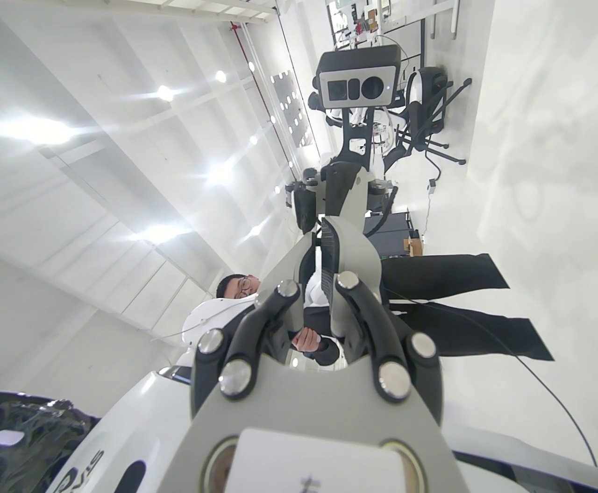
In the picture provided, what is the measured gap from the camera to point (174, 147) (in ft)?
11.92

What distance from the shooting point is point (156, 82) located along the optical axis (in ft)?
11.24

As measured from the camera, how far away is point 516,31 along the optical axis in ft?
0.67

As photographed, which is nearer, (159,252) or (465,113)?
(465,113)

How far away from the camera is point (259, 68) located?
542.6 cm

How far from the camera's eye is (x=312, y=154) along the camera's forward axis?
667.7 cm

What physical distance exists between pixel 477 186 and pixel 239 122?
5672 mm

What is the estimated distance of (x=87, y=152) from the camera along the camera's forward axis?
9.099 ft

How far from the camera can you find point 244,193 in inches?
196.73

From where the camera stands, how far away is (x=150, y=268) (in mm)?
3364

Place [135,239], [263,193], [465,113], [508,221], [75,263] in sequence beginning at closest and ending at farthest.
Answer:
[508,221] → [465,113] → [75,263] → [135,239] → [263,193]

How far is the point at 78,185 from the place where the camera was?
2.72 m

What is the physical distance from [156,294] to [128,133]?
251.7cm

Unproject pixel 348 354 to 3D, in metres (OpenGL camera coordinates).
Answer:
(0.013, -0.052, -0.086)

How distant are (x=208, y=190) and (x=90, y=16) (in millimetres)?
2639

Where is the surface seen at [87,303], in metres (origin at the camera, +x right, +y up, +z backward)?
(-3.081, -0.974, -2.792)

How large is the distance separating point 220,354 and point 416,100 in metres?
2.67

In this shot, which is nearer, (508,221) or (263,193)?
(508,221)

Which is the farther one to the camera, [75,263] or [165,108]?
[165,108]

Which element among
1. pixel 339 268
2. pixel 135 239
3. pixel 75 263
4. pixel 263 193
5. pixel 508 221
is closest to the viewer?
pixel 339 268

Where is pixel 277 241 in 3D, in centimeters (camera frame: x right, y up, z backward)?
(-114.7, -30.5, -605.7)

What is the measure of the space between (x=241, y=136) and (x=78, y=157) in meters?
2.95

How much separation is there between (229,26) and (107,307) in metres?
6.23
